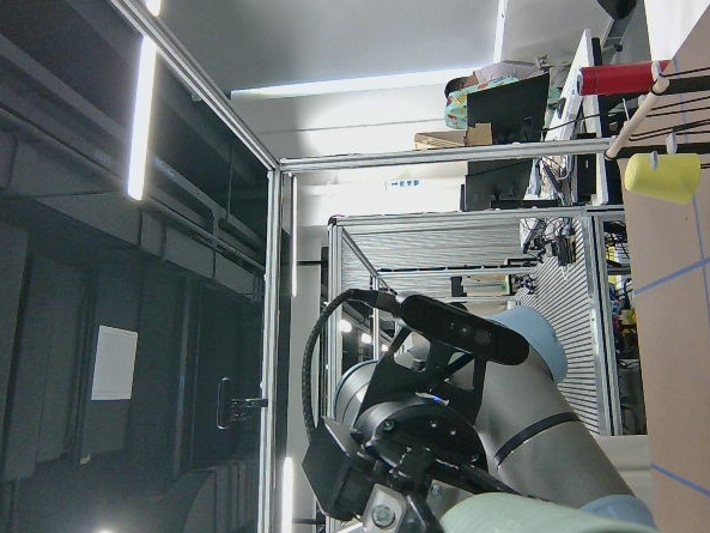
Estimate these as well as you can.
Query: For this image, determine the depth of pixel [606, 382]. (Unit: meters) Just the number.
Result: 1.85
Query: How far is pixel [660, 450] to pixel [395, 219] in meters? Just the number.
Result: 1.38
Query: Quick one: depth of pixel [388, 156] in meters? Just the number.
Result: 1.60
Query: Work out which of pixel [596, 387] and pixel [660, 450] is closer to the camera.
Result: pixel [660, 450]
